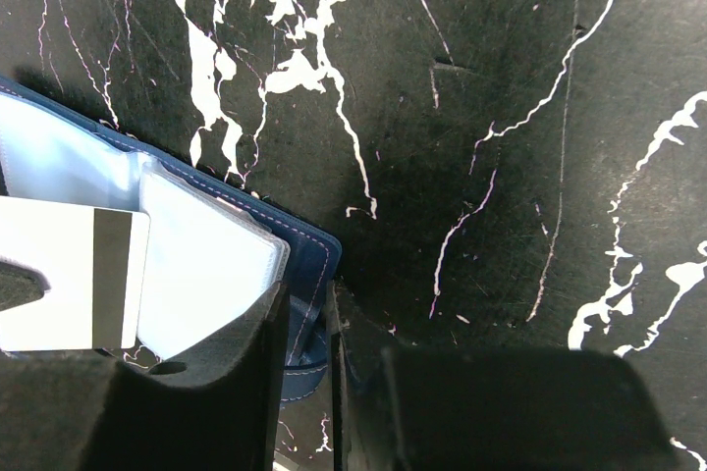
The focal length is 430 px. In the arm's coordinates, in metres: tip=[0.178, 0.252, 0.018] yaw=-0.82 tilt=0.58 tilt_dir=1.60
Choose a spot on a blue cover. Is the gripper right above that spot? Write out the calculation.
Blue cover: at (313, 245)
Going straight down, the gripper lands at: (308, 286)
Error right in the image: about 0.002 m
Error up in the image: about 0.016 m
Image right, in the arm's axes = (cos(yaw), sin(yaw)) = (cos(-0.82), sin(-0.82)) = (0.682, -0.731)
Image up, in the arm's axes = (-sin(yaw), cos(yaw)) = (0.731, 0.682)
Move = error right * image right + error up * image up = 0.002 * (0.682, -0.731) + 0.016 * (0.731, 0.682) = (0.013, 0.009) m
New position = tip + move = (0.178, 0.252) + (0.013, 0.009) = (0.191, 0.261) m
Length of the move = sqrt(0.013^2 + 0.009^2) = 0.016 m
Lined up (within 0.02 m)? 0.016 < 0.02, so yes
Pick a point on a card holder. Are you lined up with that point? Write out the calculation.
Card holder: at (105, 159)
Going straight down, the gripper lands at: (308, 286)
Error right in the image: about -0.078 m
Error up in the image: about 0.038 m
Image right, in the arm's axes = (cos(yaw), sin(yaw)) = (cos(-0.82), sin(-0.82)) = (0.682, -0.731)
Image up, in the arm's axes = (-sin(yaw), cos(yaw)) = (0.731, 0.682)
Move = error right * image right + error up * image up = -0.078 * (0.682, -0.731) + 0.038 * (0.731, 0.682) = (-0.025, 0.083) m
New position = tip + move = (0.178, 0.252) + (-0.025, 0.083) = (0.153, 0.335) m
Length of the move = sqrt((-0.025)^2 + 0.083^2) = 0.087 m
Lined up (within 0.02 m)? 0.087 >= 0.02, so no
